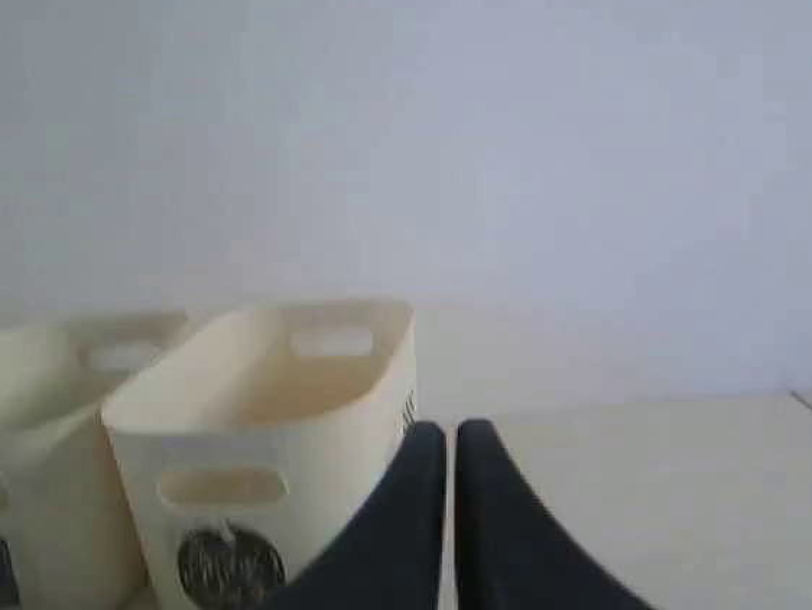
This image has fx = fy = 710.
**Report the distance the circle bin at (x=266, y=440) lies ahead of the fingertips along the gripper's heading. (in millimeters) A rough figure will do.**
249mm

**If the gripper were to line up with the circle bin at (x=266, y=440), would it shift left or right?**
Left

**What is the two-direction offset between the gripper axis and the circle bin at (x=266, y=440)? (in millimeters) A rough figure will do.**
Left 106mm and down 156mm

